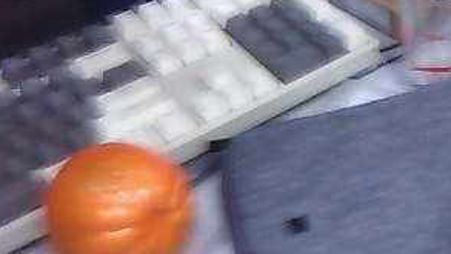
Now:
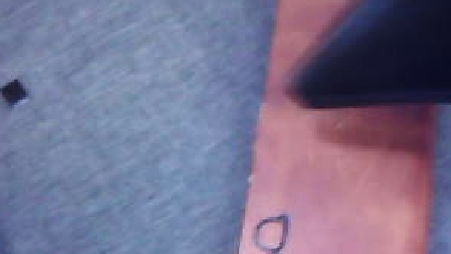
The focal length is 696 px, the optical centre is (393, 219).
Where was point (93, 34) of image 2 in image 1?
[359, 194]
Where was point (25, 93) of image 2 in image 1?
[307, 225]
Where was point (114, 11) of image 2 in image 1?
[377, 180]
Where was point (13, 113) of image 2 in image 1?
[296, 237]
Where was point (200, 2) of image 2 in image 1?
[440, 182]
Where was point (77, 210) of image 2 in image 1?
out of view
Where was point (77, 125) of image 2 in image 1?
out of view
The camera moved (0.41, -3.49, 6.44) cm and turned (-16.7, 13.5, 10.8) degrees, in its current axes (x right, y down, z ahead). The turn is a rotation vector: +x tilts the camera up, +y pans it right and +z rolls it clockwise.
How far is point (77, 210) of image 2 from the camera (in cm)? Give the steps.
Same point in image 1: out of view, so can't triangulate
Depth ≈ 25.9 cm
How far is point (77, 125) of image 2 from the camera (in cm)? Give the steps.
Same point in image 1: out of view, so can't triangulate
Depth ≈ 27.2 cm
